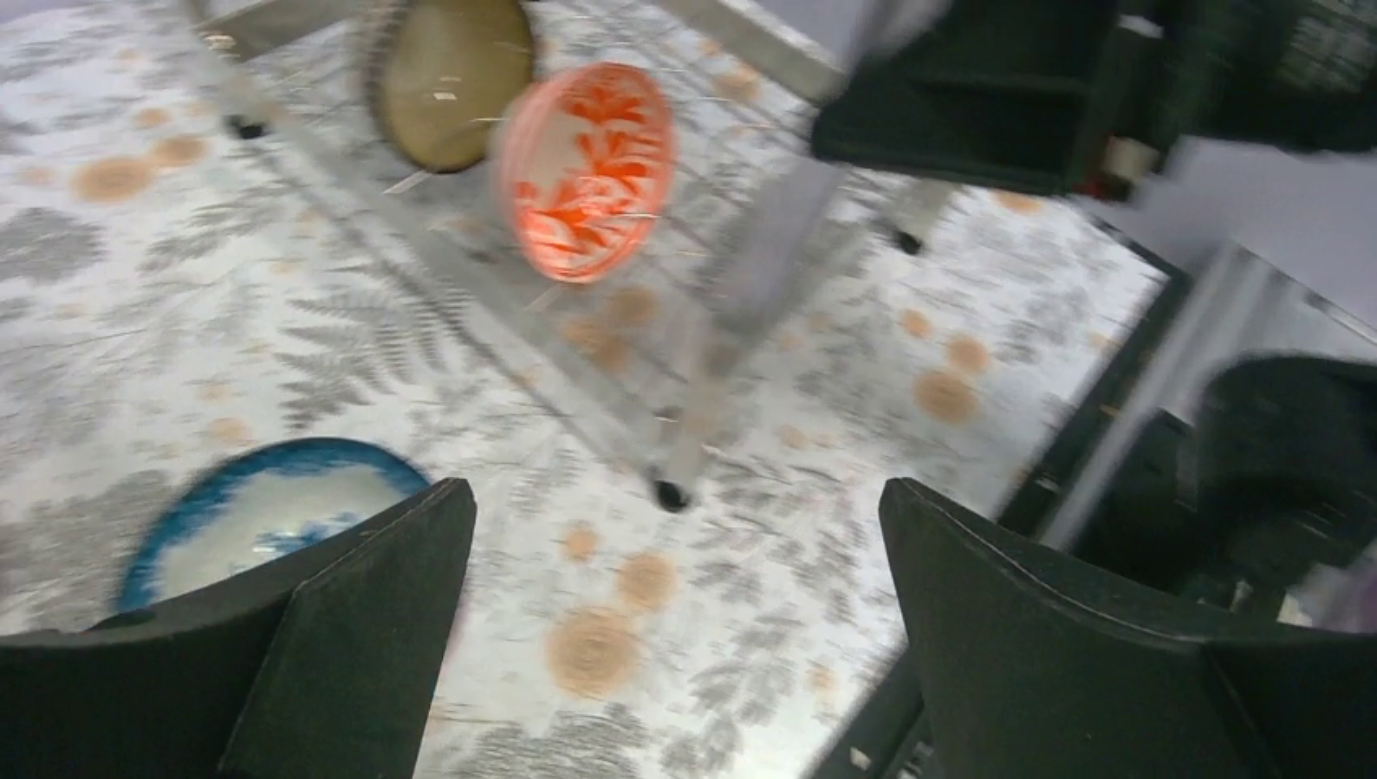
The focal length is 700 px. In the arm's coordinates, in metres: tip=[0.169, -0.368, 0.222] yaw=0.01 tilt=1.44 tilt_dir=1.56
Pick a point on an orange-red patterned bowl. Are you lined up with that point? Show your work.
Orange-red patterned bowl: pixel (585, 166)
Spot straight below the gripper: (612, 674)
Error right in the image ≈ -0.037 m
Error up in the image ≈ 0.267 m
Image right, in the arm's axes = (cos(yaw), sin(yaw)) = (cos(0.01), sin(0.01)) = (1.000, 0.010)
Image up, in the arm's axes = (-sin(yaw), cos(yaw)) = (-0.010, 1.000)
Move = error right * image right + error up * image up = -0.037 * (1.000, 0.010) + 0.267 * (-0.010, 1.000) = (-0.040, 0.267) m
Goal = tip + move = (0.169, -0.368) + (-0.040, 0.267) = (0.129, -0.101) m
Distance to move = sqrt((-0.040)^2 + 0.267^2) = 0.270 m
Lined up (within 0.02 m)? 0.270 >= 0.02, so no
